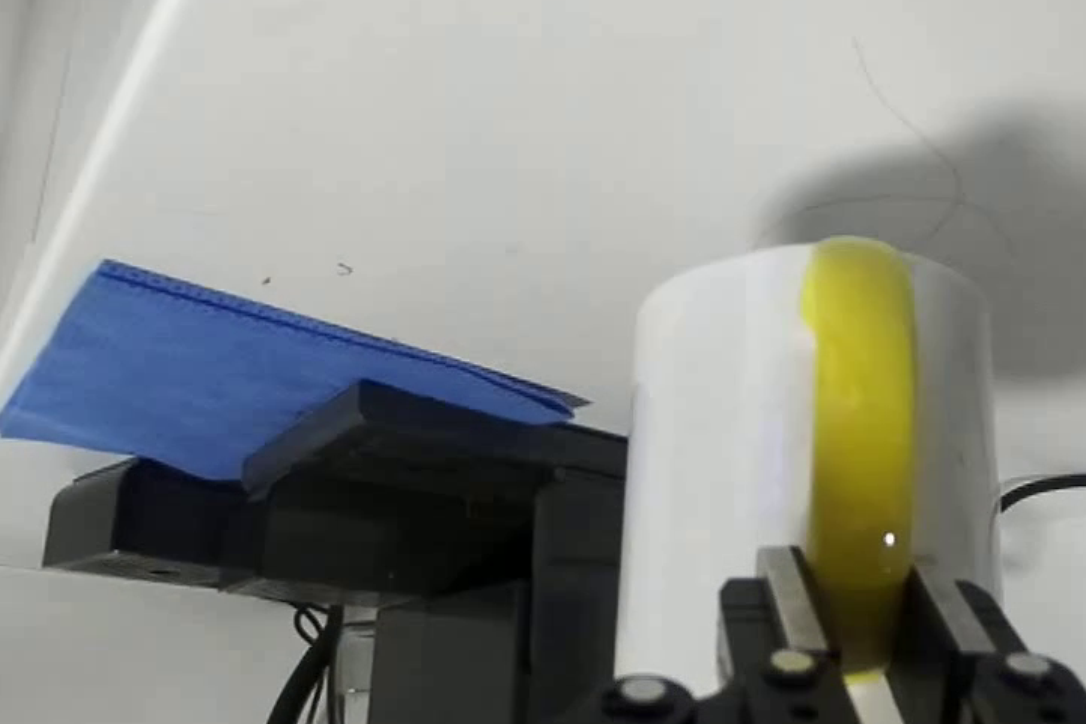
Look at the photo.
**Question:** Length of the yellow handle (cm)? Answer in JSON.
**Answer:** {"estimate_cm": 7.2}

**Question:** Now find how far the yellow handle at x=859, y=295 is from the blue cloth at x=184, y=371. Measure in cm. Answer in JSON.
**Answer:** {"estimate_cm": 35.5}

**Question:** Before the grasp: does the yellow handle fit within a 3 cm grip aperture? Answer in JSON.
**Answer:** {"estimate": true}

